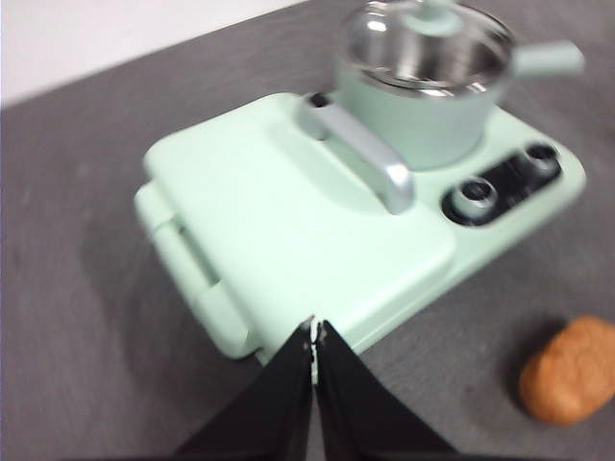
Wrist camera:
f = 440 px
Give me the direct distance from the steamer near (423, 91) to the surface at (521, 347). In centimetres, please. That's roughly 22.4 cm.
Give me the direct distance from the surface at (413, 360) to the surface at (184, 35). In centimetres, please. That's roughly 60.9 cm.
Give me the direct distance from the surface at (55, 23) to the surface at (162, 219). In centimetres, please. That's roughly 40.6 cm.
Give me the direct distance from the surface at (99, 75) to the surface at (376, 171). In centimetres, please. That's roughly 51.4 cm.
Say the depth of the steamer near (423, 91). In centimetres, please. I'd estimate 35.2 cm.
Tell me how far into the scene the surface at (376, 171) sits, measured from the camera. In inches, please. Depth: 13.2 in.
